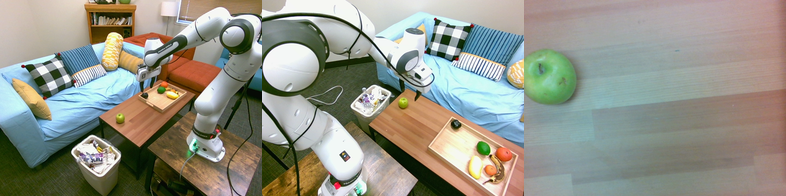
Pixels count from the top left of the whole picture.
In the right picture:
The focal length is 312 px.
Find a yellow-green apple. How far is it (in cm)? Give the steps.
Location: (548, 76)
Opposite edges: (548, 49), (548, 104)
Size in pixels = 104 - 49 = 55 px
Physical size ≈ 6.6 cm
Depth = focal length · physical size / size in pixels = 312 · 6.6 / 55 = 37.4 cm
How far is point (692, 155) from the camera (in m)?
0.40
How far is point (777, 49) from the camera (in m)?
0.40
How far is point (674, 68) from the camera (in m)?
0.41
